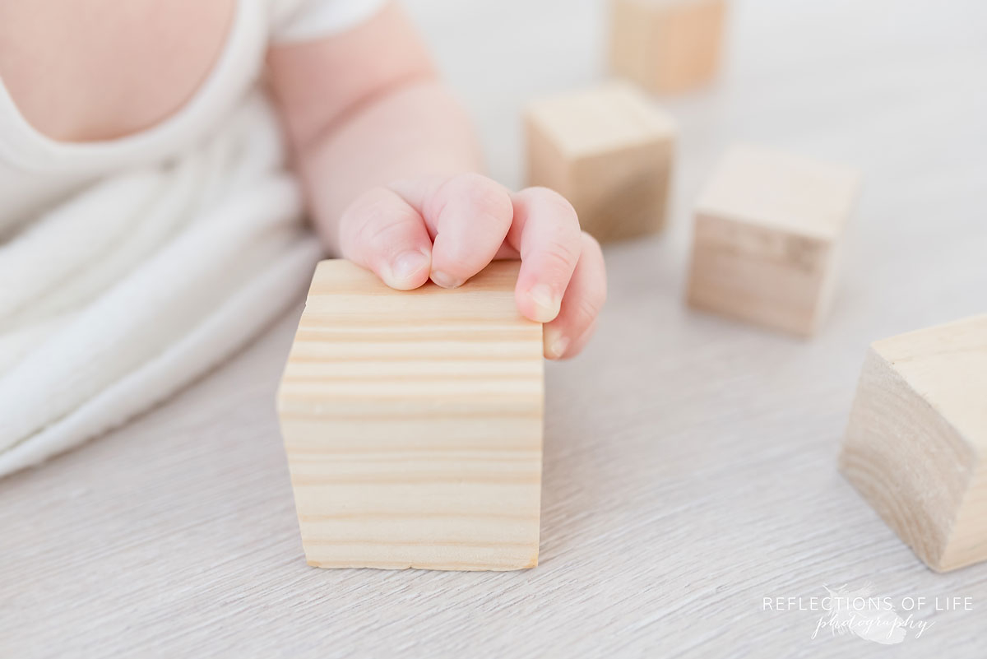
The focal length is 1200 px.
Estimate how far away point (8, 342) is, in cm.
24.3
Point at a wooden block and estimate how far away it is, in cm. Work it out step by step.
Position in the image: (414, 424)
Edge pixels: (369, 272), (437, 568)
Apparent size = √((437 − 369)² + (568 − 272)²) = 304 px
Physical size ≈ 5.3 cm
Distance from the camera = focal length × physical size / apparent size = 1200 × 5.3 / 304 = 20.9 cm
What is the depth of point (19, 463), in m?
0.24
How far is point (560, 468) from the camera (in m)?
0.25
